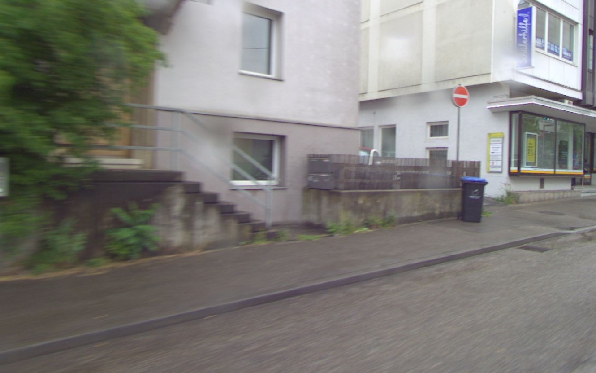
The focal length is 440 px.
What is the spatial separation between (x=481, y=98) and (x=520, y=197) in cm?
381

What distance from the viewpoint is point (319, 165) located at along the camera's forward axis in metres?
9.47

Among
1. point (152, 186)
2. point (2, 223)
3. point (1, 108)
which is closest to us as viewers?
point (1, 108)

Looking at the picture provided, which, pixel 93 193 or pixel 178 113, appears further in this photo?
pixel 178 113

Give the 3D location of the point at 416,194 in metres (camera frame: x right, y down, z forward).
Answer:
(2.79, 0.18, 10.27)

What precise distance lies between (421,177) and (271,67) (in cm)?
430

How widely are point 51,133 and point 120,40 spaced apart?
1.44 m

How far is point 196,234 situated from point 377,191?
160 inches

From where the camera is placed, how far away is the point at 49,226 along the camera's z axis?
5.92 metres

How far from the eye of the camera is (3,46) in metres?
4.31

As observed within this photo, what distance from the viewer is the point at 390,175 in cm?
986

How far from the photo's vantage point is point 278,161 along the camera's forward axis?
9984 millimetres

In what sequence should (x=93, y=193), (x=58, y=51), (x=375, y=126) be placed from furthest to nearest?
1. (x=375, y=126)
2. (x=93, y=193)
3. (x=58, y=51)

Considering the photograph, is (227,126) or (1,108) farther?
(227,126)

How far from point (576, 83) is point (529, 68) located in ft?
12.7

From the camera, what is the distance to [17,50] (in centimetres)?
471

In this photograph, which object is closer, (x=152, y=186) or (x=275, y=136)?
(x=152, y=186)

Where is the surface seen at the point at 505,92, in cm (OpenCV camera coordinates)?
(752, -327, 1548)

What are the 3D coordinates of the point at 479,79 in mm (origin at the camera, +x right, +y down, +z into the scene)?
(6688, -3791, 15793)

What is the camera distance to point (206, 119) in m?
8.60

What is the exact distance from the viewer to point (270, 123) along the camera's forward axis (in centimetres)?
942

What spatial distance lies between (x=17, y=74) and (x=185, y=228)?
310cm

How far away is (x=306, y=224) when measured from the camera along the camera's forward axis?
32.4ft
